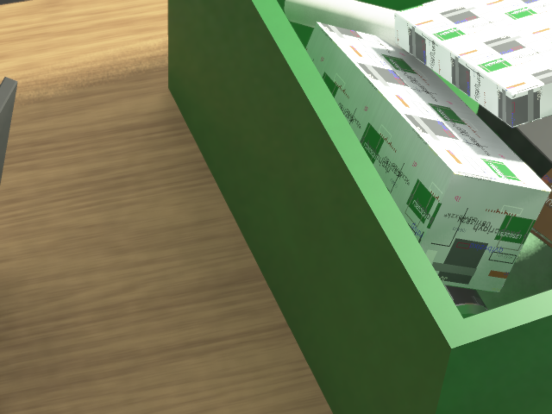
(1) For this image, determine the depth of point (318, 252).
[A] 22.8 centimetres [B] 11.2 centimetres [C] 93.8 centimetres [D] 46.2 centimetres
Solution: C
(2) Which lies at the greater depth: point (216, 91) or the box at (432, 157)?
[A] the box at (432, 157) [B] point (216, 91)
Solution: B
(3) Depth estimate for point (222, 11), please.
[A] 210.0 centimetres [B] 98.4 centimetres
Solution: B
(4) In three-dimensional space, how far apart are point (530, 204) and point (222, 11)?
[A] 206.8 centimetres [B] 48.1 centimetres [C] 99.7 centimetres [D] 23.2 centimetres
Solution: D
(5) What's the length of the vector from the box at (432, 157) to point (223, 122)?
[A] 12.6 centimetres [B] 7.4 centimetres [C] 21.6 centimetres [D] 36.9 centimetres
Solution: C
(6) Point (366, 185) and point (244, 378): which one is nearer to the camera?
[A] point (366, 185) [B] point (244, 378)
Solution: A
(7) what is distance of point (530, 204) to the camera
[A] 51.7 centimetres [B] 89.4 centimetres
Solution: B
